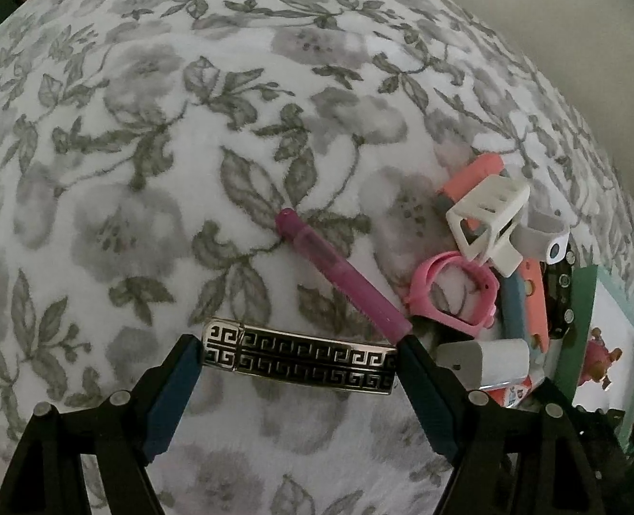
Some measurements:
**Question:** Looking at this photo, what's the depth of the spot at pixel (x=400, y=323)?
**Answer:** 12.3 centimetres

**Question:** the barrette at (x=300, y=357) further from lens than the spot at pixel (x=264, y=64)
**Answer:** No

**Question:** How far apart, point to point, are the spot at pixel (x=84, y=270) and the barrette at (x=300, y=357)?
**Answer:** 12.8 centimetres

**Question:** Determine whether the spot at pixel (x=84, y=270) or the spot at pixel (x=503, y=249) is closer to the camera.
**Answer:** The spot at pixel (x=84, y=270)

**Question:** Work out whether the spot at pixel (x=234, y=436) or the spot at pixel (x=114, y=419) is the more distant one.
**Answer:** The spot at pixel (x=234, y=436)

